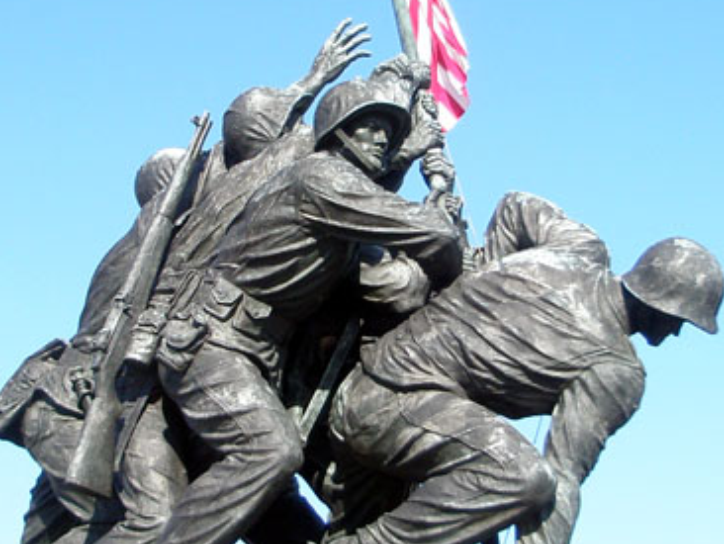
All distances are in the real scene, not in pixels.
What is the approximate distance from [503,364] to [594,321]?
50cm

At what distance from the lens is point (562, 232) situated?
955 centimetres

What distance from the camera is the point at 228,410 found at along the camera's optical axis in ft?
28.8

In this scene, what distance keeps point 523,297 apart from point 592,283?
1.20ft

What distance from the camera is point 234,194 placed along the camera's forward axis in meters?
9.89

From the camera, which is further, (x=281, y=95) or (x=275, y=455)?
(x=281, y=95)

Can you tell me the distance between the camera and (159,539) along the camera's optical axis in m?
8.73

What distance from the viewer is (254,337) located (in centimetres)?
901

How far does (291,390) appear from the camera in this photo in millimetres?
9417

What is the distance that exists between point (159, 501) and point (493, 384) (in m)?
1.70

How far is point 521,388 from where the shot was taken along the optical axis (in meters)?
9.06

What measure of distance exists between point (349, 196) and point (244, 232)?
1.99 feet

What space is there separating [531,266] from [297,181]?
1.24 meters

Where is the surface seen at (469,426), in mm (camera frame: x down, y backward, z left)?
(701, -8665, -488)

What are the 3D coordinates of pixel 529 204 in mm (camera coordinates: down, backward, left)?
(-342, -9736, -849)

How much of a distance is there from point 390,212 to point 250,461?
4.33 feet

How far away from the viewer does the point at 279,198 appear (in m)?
8.93

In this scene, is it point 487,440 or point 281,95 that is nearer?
point 487,440

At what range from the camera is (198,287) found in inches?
362

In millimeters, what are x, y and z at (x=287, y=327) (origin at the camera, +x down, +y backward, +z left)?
(267, -9150, 358)
